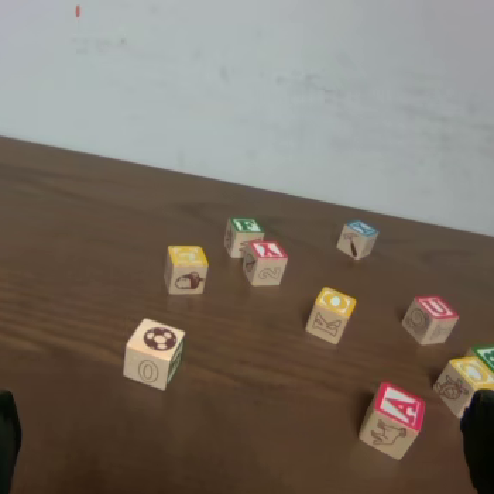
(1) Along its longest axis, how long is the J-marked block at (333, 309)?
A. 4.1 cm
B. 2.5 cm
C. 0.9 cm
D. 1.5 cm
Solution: A
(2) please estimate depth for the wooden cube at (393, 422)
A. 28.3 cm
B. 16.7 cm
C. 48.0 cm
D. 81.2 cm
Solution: A
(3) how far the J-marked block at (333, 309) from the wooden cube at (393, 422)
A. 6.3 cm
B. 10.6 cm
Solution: B
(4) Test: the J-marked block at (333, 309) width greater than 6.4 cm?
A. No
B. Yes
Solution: A
